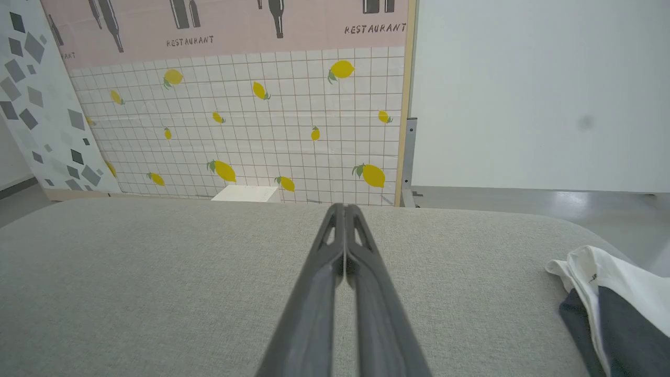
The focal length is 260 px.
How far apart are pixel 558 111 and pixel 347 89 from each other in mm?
765

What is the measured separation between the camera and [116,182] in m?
1.177

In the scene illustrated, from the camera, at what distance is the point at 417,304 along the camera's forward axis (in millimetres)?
258

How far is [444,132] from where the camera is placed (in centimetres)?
99.9

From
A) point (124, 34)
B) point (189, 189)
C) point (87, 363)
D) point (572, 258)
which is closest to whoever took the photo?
point (87, 363)

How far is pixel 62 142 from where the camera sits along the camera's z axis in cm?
112.0

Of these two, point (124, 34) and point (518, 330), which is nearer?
point (518, 330)

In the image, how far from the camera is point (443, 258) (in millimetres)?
317

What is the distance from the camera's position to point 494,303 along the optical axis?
256 mm

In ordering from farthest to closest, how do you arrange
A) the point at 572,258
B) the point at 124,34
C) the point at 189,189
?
the point at 189,189 → the point at 124,34 → the point at 572,258

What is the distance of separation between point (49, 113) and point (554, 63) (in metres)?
1.986

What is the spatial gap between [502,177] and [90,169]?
1.827 m

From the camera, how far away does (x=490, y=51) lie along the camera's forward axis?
2.803 ft

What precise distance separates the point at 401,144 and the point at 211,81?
0.685 meters

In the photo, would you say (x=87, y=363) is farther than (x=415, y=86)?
No

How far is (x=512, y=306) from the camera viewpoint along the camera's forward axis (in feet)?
0.825

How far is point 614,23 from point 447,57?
520 millimetres

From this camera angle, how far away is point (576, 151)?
94.5cm

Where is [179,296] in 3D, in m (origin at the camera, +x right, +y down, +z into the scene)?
(-0.169, 0.118, 0.277)

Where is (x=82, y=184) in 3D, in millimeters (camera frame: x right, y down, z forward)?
(-1242, -20, 1224)

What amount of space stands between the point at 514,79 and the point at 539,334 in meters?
0.939

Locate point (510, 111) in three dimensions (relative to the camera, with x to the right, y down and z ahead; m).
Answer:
(0.637, -0.277, 0.926)

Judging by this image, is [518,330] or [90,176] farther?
[90,176]
